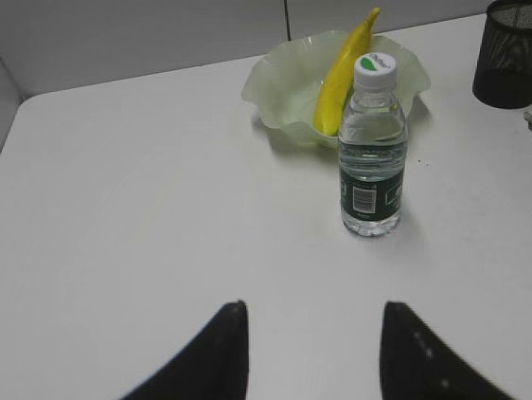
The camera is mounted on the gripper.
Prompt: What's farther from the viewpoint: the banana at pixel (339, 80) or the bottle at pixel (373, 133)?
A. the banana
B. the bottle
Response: A

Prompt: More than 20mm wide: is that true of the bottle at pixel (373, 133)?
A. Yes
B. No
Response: A

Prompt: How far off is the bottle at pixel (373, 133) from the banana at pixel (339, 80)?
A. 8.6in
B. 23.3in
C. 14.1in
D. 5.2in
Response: A

